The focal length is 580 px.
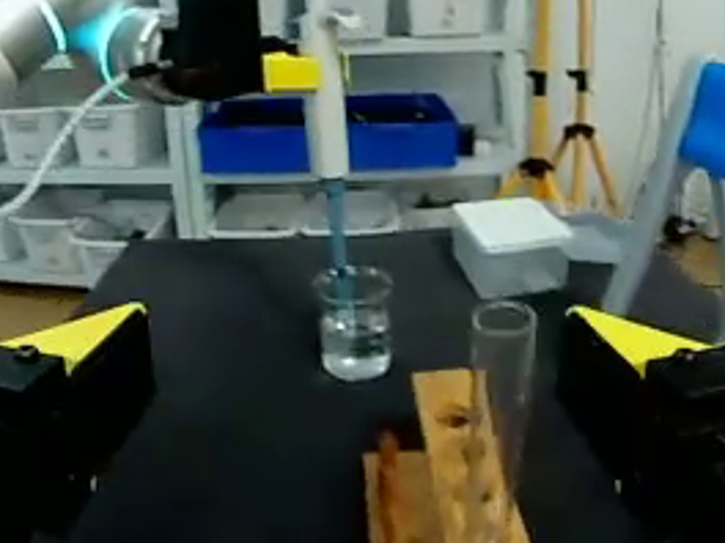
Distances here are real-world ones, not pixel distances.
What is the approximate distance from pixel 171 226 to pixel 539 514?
195.9 cm

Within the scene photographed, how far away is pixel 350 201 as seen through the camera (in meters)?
2.24

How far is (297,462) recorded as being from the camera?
0.41 m

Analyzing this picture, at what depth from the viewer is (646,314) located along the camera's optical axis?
0.55 m

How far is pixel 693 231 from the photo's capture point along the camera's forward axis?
253.7 centimetres

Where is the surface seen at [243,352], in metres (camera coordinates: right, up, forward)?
(-0.110, -0.079, 0.537)

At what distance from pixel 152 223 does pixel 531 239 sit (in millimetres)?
1772

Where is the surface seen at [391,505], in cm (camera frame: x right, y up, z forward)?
(1.8, -15.0, 34.6)

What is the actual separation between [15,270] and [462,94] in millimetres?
2016

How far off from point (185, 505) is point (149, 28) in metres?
0.40

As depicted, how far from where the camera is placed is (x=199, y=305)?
2.020 feet

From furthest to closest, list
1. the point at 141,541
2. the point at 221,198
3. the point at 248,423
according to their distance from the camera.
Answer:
the point at 221,198 > the point at 248,423 > the point at 141,541

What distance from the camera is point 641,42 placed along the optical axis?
7.365 ft

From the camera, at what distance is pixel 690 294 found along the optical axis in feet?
1.85

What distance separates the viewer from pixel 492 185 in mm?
2371

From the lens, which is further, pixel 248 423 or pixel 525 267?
pixel 525 267

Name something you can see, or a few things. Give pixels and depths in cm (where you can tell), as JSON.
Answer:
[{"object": "tube", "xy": [501, 418], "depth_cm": 20.5}, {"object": "beaker", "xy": [350, 324]}, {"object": "white tip box", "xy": [512, 248], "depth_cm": 58.5}]

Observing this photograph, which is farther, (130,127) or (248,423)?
(130,127)
